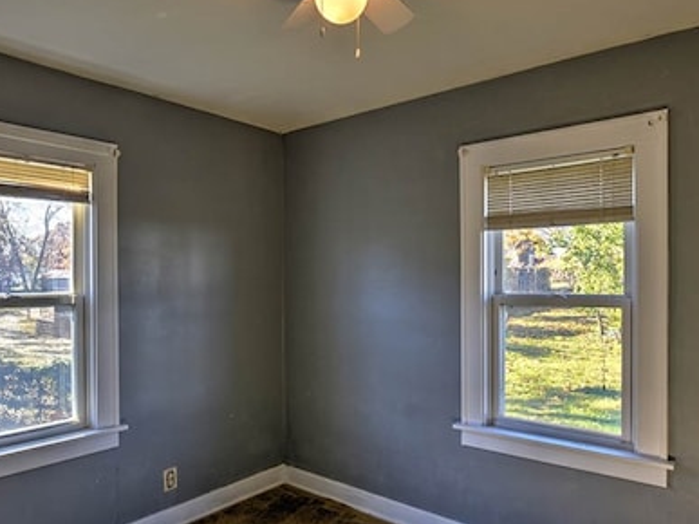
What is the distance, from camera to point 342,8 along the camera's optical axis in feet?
5.13

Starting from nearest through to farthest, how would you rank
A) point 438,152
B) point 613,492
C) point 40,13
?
1. point 40,13
2. point 613,492
3. point 438,152

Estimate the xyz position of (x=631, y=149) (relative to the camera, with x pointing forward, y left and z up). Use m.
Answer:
(2.40, -1.20, 0.48)

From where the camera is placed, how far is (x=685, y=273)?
7.47 feet

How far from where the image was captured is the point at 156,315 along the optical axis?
115 inches

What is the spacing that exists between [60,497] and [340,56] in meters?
2.43

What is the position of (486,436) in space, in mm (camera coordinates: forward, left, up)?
(2746, -682, -878)

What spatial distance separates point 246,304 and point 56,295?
118 centimetres

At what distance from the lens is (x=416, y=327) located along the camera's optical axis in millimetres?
3037

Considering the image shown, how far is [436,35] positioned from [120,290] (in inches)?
76.2

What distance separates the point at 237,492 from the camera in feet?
10.8

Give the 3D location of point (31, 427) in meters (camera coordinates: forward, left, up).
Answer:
(2.43, 1.47, -0.77)

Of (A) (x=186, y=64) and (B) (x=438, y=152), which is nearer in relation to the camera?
(A) (x=186, y=64)

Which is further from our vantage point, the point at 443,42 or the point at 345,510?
the point at 345,510

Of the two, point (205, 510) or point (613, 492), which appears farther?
point (205, 510)

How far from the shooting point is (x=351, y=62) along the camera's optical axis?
101 inches

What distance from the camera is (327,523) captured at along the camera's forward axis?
304 cm

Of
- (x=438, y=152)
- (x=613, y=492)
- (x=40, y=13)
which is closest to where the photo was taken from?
(x=40, y=13)

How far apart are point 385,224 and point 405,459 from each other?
134 centimetres

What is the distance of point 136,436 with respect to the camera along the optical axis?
2802mm

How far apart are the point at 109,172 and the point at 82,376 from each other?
1025 millimetres

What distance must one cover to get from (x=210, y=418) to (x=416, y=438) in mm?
1211

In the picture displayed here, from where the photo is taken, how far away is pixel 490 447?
2739 mm
